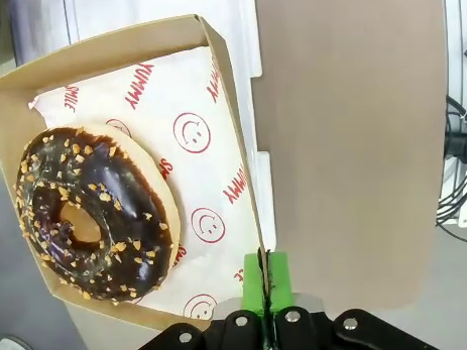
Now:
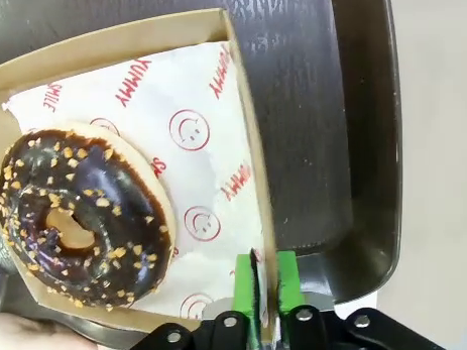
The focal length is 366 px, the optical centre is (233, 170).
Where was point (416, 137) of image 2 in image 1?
[308, 75]
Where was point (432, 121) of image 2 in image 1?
[325, 61]
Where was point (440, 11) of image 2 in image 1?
out of view
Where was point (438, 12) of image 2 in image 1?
out of view
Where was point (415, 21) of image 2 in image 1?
out of view
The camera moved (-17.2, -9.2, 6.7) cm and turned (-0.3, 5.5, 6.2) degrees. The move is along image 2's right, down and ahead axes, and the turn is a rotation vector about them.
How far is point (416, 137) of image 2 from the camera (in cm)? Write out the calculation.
Match in image 1: (308, 75)
Lens distortion: too large to triangulate
Estimated depth ≈ 38.6 cm
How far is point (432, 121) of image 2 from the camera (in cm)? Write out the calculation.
Match in image 1: (325, 61)
Lens distortion: too large to triangulate
Estimated depth ≈ 37.8 cm
